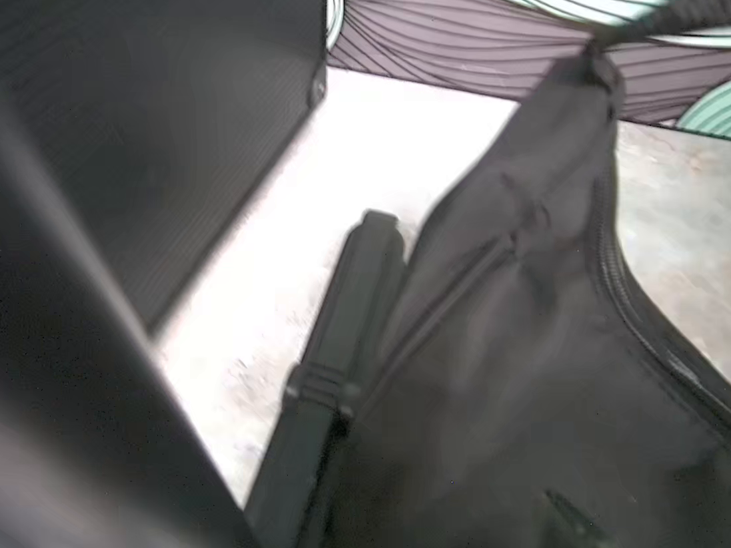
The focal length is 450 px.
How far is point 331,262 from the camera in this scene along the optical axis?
0.983ft

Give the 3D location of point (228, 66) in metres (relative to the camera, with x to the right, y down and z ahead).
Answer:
(-0.073, -0.102, 0.225)

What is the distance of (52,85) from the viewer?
131 mm

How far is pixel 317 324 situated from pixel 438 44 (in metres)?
0.32

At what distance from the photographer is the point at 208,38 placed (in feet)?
0.66

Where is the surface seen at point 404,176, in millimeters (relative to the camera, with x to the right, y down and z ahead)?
(28, -72, 355)

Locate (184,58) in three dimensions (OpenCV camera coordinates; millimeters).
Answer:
(-82, -91, 188)

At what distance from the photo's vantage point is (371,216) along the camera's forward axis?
307mm

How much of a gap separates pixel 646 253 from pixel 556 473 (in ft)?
0.56

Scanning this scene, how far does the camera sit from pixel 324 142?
0.38 metres

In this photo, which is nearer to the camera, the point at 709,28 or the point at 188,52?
the point at 188,52

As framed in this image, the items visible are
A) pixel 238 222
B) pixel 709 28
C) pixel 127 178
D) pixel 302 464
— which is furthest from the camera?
pixel 709 28

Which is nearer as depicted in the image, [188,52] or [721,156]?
[188,52]

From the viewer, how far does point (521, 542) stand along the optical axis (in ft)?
0.68

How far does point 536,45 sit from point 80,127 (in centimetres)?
40.5

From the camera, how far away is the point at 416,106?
1.348 ft

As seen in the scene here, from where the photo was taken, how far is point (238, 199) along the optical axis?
29.3 centimetres

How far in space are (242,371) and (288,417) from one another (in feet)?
0.14

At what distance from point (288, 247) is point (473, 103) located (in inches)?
8.96

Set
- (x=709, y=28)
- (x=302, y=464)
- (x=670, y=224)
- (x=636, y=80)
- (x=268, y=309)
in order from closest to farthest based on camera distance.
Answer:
(x=302, y=464) < (x=268, y=309) < (x=670, y=224) < (x=709, y=28) < (x=636, y=80)

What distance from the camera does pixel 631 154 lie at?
38.7 cm

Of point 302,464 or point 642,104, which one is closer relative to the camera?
point 302,464

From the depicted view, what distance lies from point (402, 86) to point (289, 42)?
168 mm
